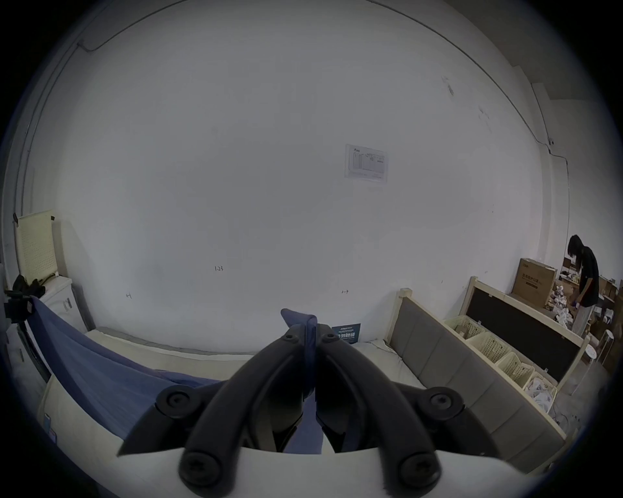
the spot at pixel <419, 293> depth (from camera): 1.045 m
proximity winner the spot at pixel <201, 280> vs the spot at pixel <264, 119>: The spot at pixel <264, 119>
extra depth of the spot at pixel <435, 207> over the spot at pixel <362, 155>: 0.139 m
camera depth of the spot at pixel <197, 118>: 0.598 m
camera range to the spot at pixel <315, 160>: 0.755 m
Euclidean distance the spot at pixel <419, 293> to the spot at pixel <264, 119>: 1.308 m
